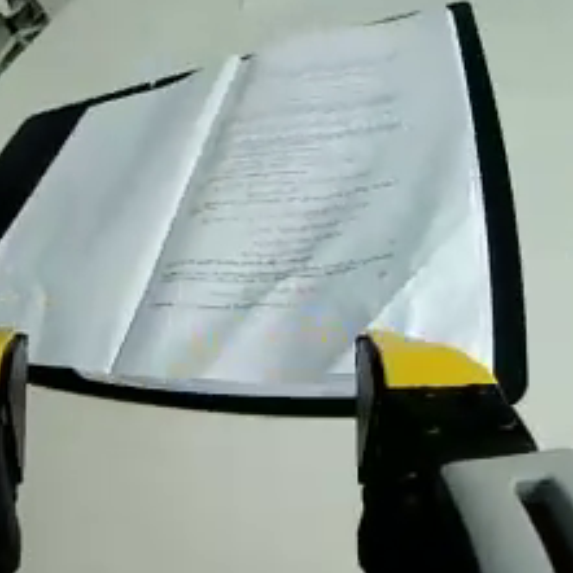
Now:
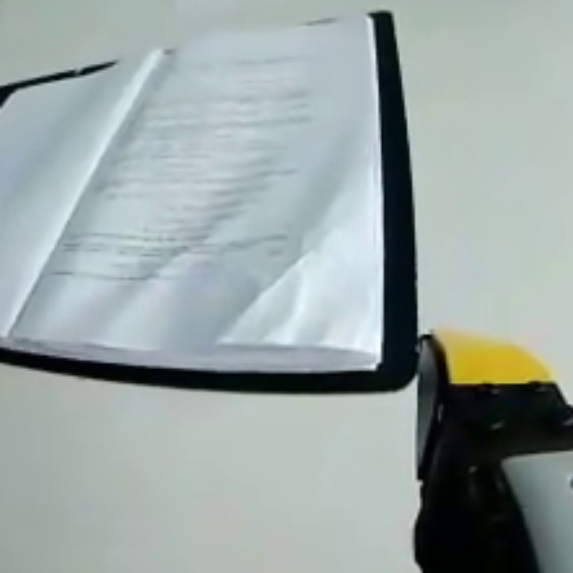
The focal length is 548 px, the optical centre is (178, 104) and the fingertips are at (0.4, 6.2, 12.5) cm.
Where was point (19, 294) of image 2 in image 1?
[118, 327]
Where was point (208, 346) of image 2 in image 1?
[321, 374]
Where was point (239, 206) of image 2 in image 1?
[339, 224]
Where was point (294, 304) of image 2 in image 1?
[407, 328]
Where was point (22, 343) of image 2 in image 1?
[125, 378]
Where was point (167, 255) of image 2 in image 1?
[270, 280]
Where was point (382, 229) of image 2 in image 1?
[486, 243]
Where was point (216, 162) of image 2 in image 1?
[309, 177]
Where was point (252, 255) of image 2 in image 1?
[359, 277]
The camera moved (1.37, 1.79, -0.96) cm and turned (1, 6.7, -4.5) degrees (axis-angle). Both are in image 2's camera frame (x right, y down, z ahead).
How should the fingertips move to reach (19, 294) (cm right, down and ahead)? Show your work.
In image 1: (118, 327)
Lens distortion: large, but it mostly cancels out here
With the camera's turn undone = (118, 327) rotated by (-1, -6.7, 4.5) degrees = (33, 335)
Shift in y = 335 − 294 = 41 px
Pixels from centre = 335 − 104 = 231 px
Depth = (focal length × move down − pixels from centre × move ahead) / shift = (548 × 1.79 − 231 × (-0.96)) / 41 = (980.92 − (-221.76)) / 41 = 1202.68 / 41 = 29.3 cm
Right of the camera ≈ -9.2 cm
Down from the camera ≈ 10.9 cm
Offset = (right, down, depth) − fingertips = (-9.2, 10.9, 29.3) − (0.4, 6.2, 12.5) = (-9.6, 4.7, 16.8) cm
Between the fingers? no
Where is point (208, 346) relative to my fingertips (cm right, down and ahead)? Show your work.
In image 1: (321, 374)
Lens distortion: too large to triangulate
Depth ≈ 21.7 cm
Right of the camera ≈ 1.3 cm
Down from the camera ≈ 10.3 cm
Offset = (right, down, depth) − fingertips = (1.3, 10.3, 21.7) − (0.4, 6.2, 12.5) = (0.9, 4.1, 9.2) cm
Between the fingers? no
